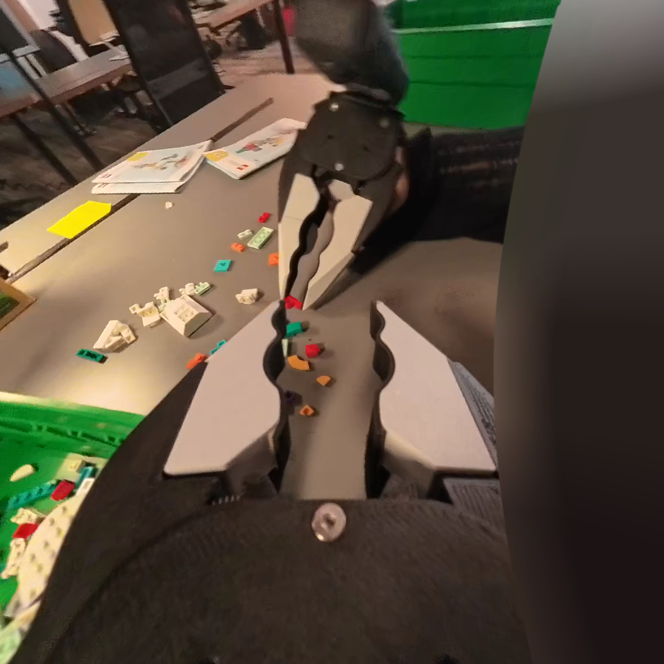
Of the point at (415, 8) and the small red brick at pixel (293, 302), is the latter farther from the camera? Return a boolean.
false
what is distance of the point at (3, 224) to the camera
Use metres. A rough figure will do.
2.11 metres
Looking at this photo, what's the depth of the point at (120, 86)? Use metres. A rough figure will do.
1.62 metres
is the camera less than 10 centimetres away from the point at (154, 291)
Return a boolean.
false
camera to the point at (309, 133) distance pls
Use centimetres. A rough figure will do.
21 centimetres
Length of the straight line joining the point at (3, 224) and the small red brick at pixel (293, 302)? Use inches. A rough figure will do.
125 inches
